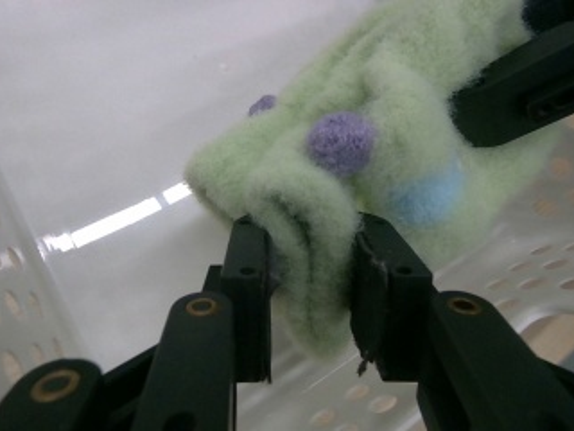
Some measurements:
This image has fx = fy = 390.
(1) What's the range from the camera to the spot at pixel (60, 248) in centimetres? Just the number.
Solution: 13.6
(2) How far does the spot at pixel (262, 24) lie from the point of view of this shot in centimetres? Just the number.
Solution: 18.0
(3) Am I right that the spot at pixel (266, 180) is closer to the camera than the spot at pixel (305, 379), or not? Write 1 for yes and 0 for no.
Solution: 1
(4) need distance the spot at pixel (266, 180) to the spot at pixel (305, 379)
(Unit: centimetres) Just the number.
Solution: 9.6
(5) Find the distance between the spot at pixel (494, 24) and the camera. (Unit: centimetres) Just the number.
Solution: 9.9
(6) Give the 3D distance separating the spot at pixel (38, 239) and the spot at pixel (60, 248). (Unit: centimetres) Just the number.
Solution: 0.8
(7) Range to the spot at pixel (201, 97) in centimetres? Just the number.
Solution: 16.4
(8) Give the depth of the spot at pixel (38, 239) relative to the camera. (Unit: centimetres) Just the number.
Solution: 13.4
